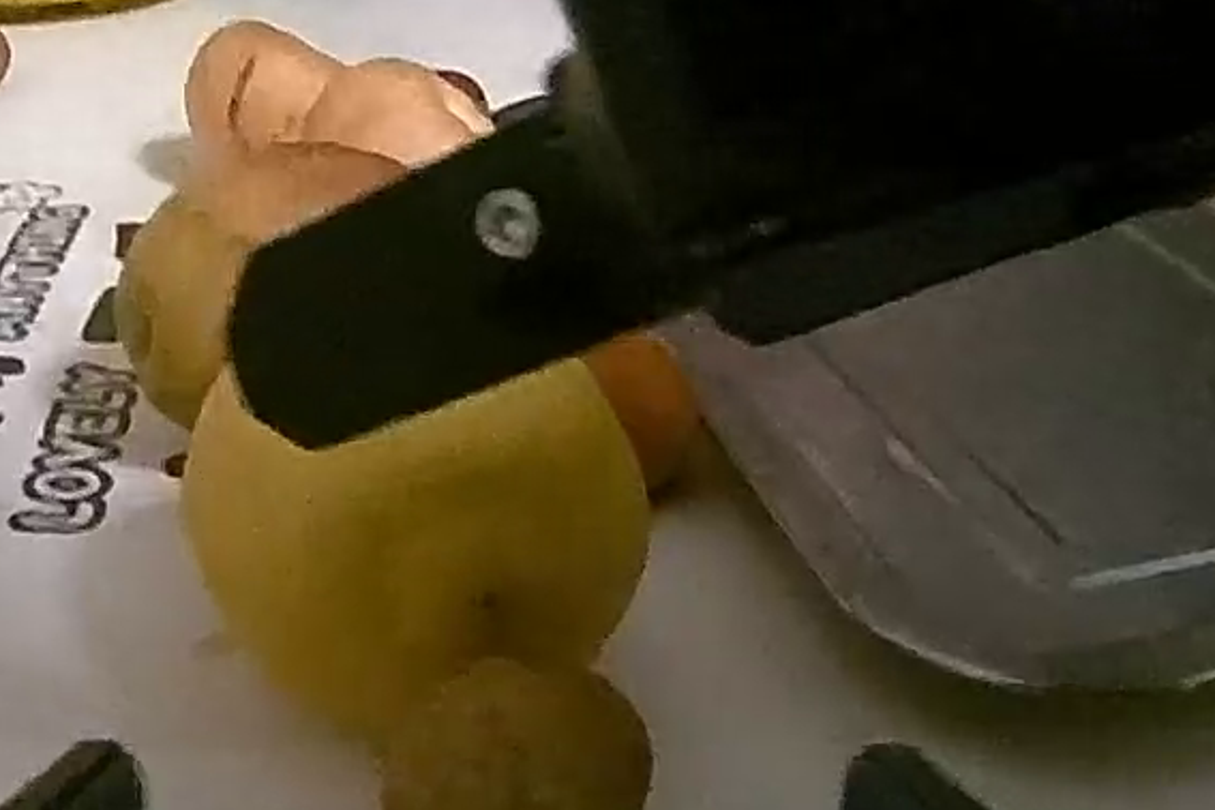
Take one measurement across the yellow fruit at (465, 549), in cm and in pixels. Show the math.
Real size ≈ 5.3 cm
Endpoints: (198, 563), (647, 540)
Size in pixels = √((647 - 198)² + (563 - 540)²) = 450 px
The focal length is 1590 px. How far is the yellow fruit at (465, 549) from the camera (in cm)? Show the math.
Distance from the camera = focal length · real size / size in pixels = 1590 · 5.3 / 450 = 18.7 cm
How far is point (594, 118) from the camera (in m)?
0.105
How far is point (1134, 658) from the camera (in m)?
0.199
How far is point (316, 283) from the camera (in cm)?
12.8
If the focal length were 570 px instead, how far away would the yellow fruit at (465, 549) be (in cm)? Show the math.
Distance from the camera = focal length · real size / size in pixels = 570 · 5.3 / 450 = 6.7 cm
